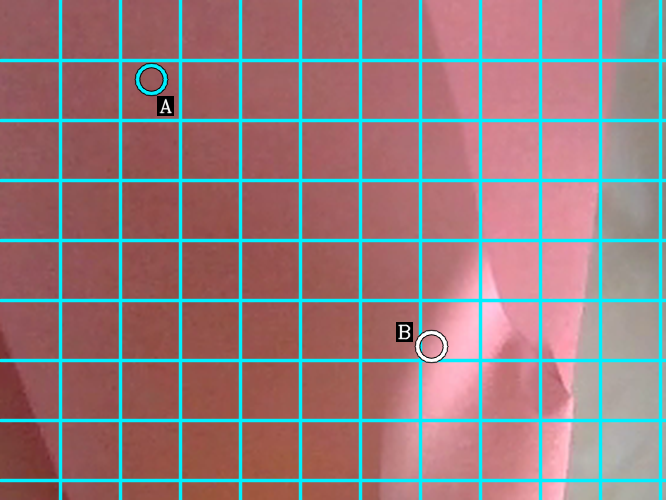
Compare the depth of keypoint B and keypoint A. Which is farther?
Keypoint B

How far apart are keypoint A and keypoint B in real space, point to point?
~3.8 centimeters

